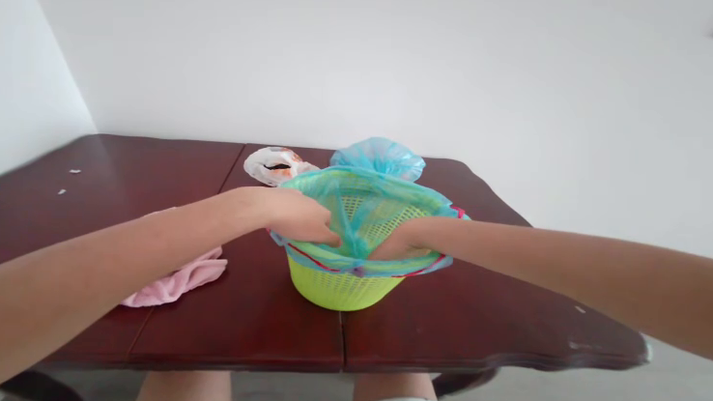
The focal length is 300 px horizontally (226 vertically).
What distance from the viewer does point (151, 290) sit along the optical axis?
0.441 meters

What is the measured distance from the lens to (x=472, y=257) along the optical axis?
345mm

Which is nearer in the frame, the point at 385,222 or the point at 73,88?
the point at 385,222

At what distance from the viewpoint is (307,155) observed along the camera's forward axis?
1.112 m

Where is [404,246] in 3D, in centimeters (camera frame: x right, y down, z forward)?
(5.7, 7.3, 38.2)

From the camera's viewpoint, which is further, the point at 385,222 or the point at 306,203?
the point at 385,222

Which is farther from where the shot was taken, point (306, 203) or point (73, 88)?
point (73, 88)

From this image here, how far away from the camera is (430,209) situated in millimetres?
484

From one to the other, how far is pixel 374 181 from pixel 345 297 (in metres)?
0.260

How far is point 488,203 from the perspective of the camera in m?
0.990

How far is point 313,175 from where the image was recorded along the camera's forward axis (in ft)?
1.609

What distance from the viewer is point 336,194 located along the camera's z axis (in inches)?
19.73

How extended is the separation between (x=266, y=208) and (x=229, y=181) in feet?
1.884

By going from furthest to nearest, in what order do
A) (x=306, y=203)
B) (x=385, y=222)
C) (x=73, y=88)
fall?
1. (x=73, y=88)
2. (x=385, y=222)
3. (x=306, y=203)

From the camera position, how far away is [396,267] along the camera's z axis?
341 mm

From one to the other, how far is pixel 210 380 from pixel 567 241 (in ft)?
1.990

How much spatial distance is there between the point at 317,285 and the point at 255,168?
42.1 cm

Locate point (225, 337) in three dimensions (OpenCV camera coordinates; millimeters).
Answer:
(-187, 259, 432)

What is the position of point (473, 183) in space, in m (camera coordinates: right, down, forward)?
(0.395, -0.082, 1.075)

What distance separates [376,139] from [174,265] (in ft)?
2.144

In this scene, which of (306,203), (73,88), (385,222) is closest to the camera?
(306,203)

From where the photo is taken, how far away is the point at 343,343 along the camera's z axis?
0.471m

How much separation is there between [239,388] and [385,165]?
0.883 metres
